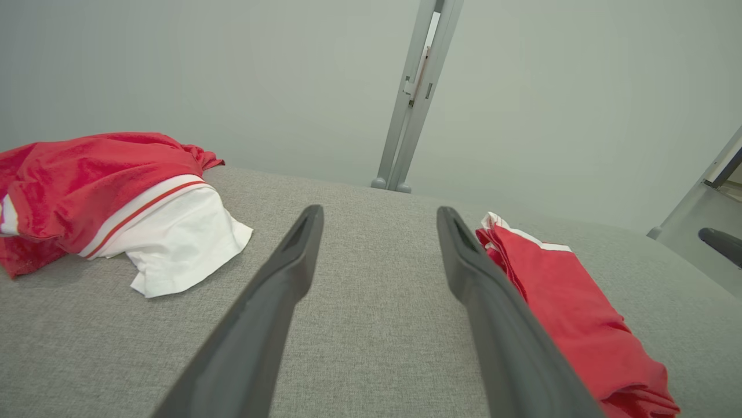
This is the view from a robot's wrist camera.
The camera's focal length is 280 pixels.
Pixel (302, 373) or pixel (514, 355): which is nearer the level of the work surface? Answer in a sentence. Of pixel (302, 373) and pixel (514, 355), pixel (302, 373) is lower.
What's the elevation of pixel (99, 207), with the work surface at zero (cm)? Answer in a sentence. Pixel (99, 207) is 4.3cm above the work surface.
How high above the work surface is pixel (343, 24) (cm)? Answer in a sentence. Relative to the work surface, the height of pixel (343, 24) is 19.0cm.
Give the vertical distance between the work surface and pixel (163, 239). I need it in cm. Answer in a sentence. Pixel (163, 239) is 2.3cm above the work surface.
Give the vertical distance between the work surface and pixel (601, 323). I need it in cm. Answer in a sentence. Relative to the work surface, the height of pixel (601, 323) is 3.3cm.
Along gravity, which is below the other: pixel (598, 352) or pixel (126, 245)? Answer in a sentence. The one that's lower is pixel (126, 245).
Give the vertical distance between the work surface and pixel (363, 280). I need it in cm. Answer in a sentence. Relative to the work surface, the height of pixel (363, 280) is 0.0cm.
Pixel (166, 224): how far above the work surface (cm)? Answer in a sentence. Pixel (166, 224) is 2.5cm above the work surface.
